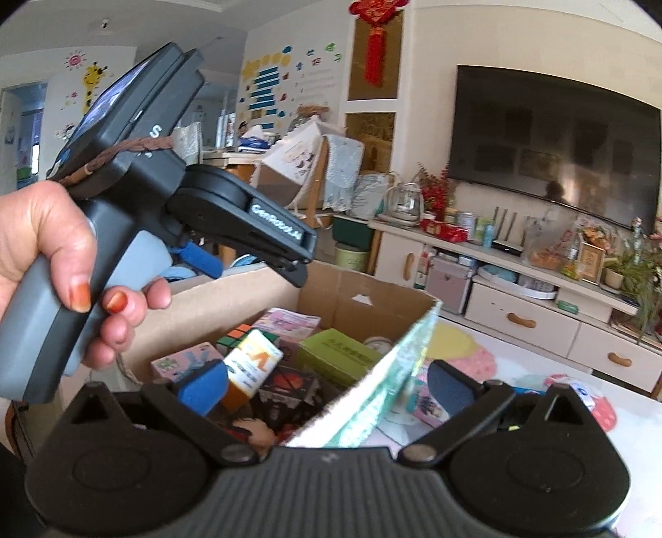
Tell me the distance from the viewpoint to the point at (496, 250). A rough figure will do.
In camera coordinates, the point at (496, 250) has a depth of 1.3m.
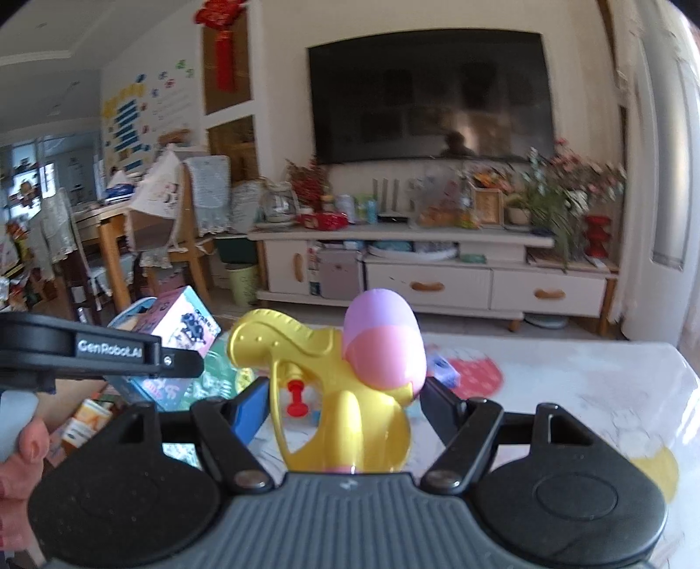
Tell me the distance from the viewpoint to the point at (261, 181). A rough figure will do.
In camera coordinates, the point at (261, 181) has a depth of 1.6m.
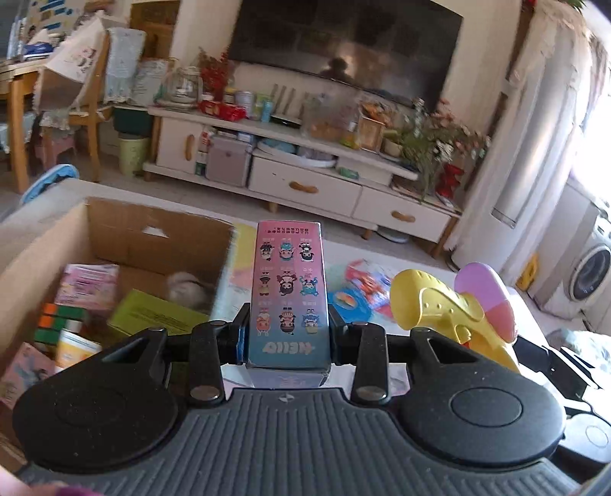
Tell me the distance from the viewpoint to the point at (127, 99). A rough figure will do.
In camera coordinates, the point at (127, 99) has a depth of 1.1m.
